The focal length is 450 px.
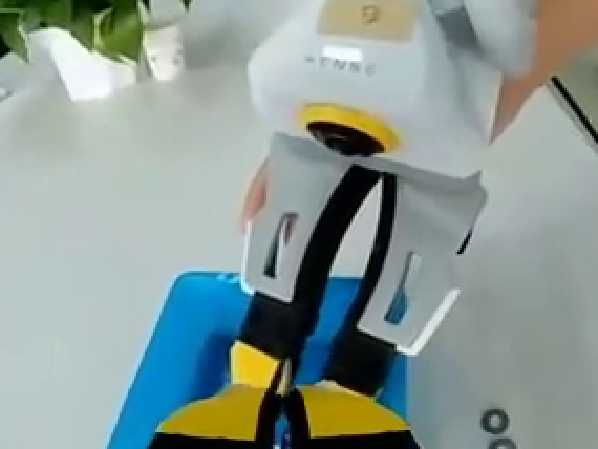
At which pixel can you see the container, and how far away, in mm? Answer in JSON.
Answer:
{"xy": [191, 364], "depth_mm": 236}

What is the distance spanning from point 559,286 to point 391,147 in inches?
8.72

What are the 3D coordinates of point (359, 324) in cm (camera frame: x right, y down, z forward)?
(2.2, 3.6, 15.7)

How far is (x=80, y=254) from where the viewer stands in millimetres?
329

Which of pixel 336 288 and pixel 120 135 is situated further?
pixel 120 135

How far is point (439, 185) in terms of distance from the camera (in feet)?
0.501

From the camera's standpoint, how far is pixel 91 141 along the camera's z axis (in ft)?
1.574

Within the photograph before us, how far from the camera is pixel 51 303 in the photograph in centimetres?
29.0

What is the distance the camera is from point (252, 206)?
185 mm

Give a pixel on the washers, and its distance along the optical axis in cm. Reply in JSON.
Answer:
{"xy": [500, 435], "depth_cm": 19.6}

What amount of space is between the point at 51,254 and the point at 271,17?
67.5 cm

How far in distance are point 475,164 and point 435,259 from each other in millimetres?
41

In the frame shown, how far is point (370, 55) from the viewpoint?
0.098m

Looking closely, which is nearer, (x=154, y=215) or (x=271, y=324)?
(x=271, y=324)

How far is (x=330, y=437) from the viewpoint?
0.087 metres

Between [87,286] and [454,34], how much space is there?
29.6 cm

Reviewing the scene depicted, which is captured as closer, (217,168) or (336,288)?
(336,288)

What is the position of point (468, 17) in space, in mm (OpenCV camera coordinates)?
(46, -54, 102)

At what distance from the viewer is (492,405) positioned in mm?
210
